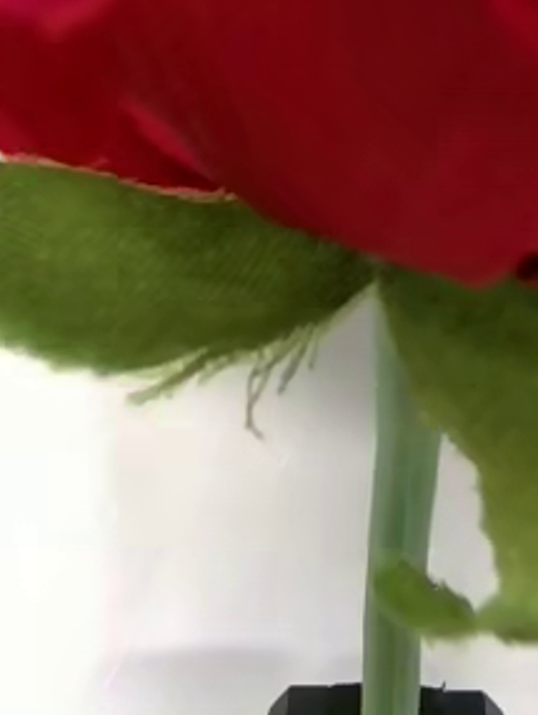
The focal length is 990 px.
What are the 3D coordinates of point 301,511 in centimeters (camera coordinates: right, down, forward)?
(0.4, 1.8, 11.9)

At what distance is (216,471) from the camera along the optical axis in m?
0.12

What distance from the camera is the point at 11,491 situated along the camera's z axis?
0.12 m

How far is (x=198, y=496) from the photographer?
118mm

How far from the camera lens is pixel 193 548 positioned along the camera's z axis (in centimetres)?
12.0

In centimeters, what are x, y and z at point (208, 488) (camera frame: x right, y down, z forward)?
(-0.7, 1.5, 11.7)

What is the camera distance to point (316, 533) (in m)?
0.12

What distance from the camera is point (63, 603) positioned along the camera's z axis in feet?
0.40

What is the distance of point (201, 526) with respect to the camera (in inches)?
4.68

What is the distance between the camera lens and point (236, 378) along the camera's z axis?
114mm

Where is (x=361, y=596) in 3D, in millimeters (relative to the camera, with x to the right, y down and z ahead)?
(12, 29, 123)

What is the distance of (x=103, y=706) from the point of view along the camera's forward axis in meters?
0.12
